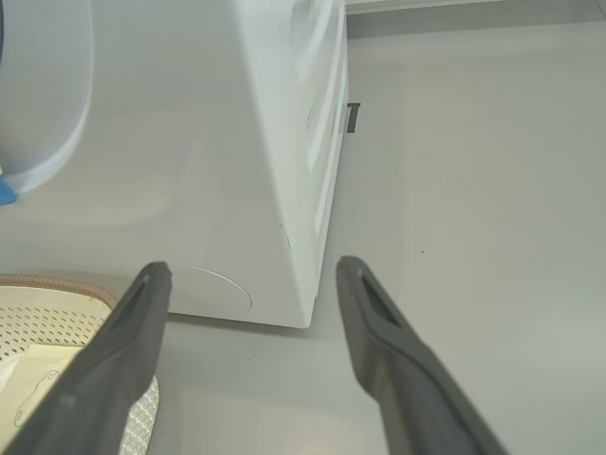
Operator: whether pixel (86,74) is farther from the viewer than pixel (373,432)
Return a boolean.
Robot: False
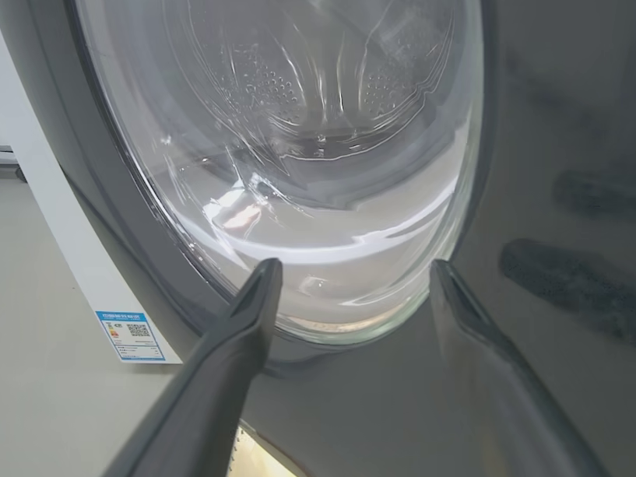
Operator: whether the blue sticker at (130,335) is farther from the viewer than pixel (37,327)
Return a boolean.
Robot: False
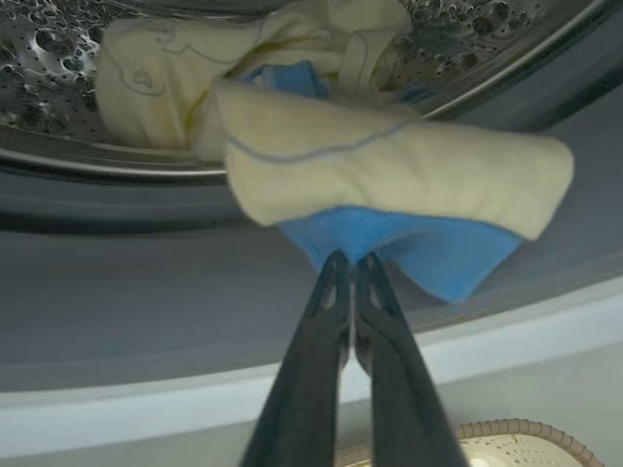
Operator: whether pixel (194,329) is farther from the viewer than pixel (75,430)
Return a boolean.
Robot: False
